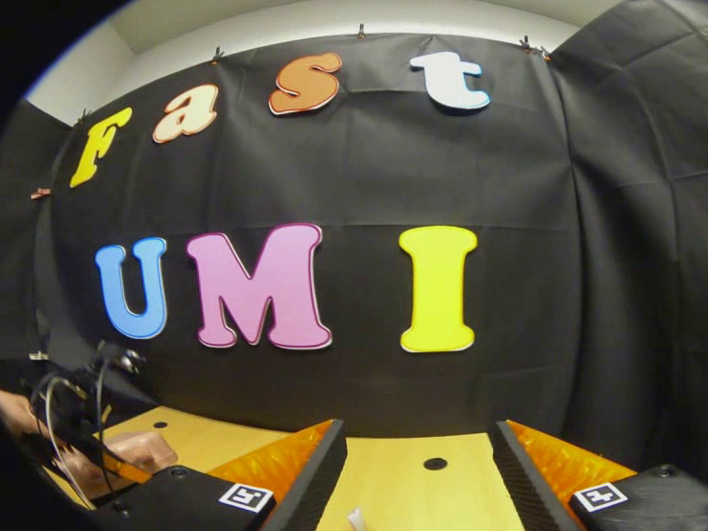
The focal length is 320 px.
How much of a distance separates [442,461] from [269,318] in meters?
0.55

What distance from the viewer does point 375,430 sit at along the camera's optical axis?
0.68 metres

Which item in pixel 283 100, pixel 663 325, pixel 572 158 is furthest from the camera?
pixel 283 100

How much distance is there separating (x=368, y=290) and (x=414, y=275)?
0.348 feet

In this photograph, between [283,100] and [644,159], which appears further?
[283,100]

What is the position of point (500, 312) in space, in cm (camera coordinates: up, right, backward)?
(-11.8, 32.2, -61.7)

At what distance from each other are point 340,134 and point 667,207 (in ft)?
2.46

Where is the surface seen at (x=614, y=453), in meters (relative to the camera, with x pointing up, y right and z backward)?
(-0.520, 0.599, -0.396)

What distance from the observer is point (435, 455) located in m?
0.57

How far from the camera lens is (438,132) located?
0.65 metres

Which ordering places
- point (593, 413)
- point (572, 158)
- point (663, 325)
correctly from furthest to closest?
point (572, 158) → point (593, 413) → point (663, 325)

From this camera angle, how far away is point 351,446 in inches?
25.90

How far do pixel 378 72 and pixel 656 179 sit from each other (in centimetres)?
74.6

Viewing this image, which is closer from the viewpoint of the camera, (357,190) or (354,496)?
(354,496)

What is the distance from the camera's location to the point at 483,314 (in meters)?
0.62

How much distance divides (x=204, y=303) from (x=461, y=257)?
2.094ft

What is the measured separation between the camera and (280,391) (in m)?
0.70

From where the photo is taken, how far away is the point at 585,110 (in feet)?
1.80

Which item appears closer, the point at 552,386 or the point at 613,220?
the point at 613,220

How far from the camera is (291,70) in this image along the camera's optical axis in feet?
2.39

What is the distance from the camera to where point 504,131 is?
2.080 feet

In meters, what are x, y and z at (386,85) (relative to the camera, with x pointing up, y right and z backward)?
(0.538, 0.056, -0.679)

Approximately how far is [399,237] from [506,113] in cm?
48.0
